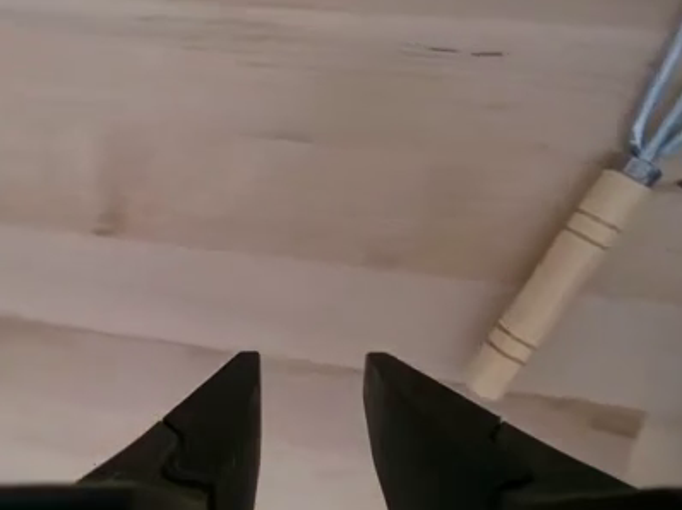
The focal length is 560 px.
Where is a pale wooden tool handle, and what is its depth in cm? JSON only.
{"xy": [586, 238], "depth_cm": 19.1}
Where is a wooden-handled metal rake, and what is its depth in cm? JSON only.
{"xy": [616, 195], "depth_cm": 18.7}
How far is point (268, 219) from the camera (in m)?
0.228
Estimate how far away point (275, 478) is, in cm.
26.8
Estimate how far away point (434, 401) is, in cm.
8.1
